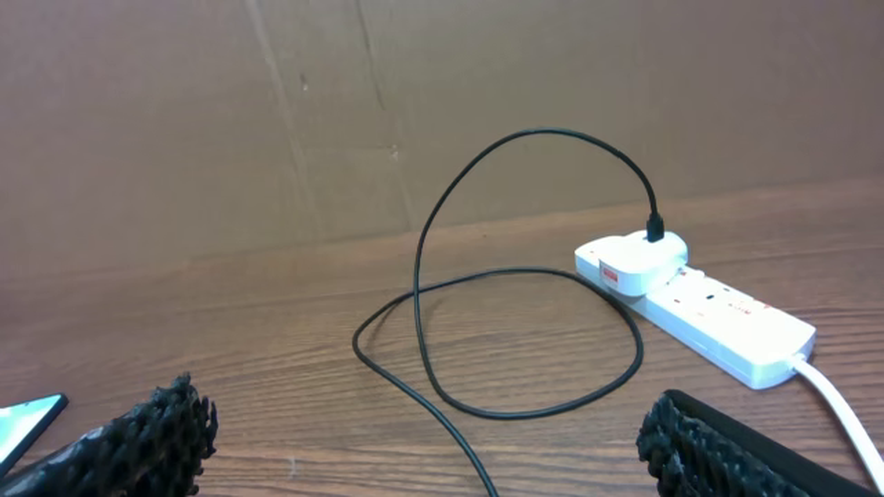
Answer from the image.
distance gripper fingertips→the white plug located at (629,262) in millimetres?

320

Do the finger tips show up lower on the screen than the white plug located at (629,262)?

yes

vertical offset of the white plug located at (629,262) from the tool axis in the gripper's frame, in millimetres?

down by 96

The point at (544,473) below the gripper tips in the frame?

yes

